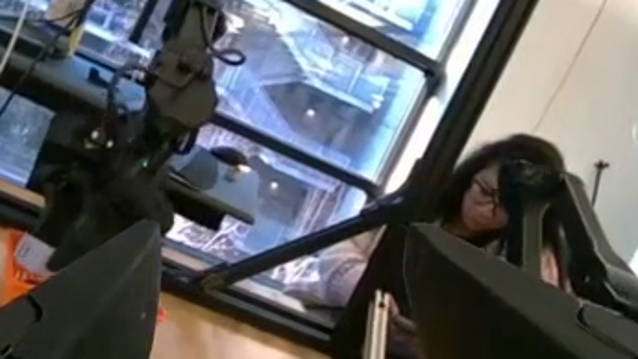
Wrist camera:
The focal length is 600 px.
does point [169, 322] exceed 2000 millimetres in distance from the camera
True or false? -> false
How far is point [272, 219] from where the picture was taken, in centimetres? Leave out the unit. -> 377.1
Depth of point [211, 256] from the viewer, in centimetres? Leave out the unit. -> 90.6
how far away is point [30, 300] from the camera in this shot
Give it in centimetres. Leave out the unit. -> 7.1
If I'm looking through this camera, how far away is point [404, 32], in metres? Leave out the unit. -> 3.737
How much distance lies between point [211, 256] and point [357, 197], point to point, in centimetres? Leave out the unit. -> 298.7
